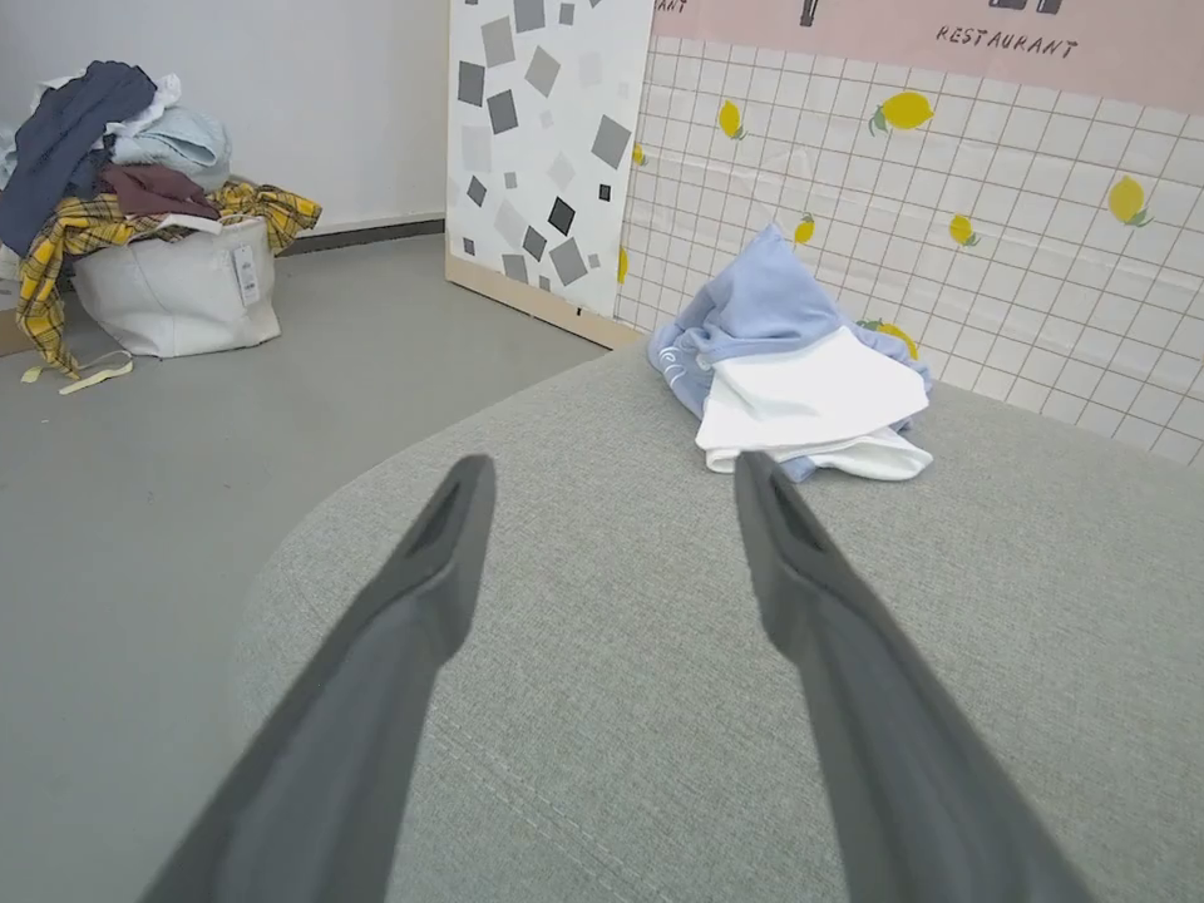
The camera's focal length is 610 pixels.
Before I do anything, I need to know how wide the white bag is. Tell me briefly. Best guess: 8.8 inches.
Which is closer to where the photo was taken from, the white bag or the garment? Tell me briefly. The nearer one is the garment.
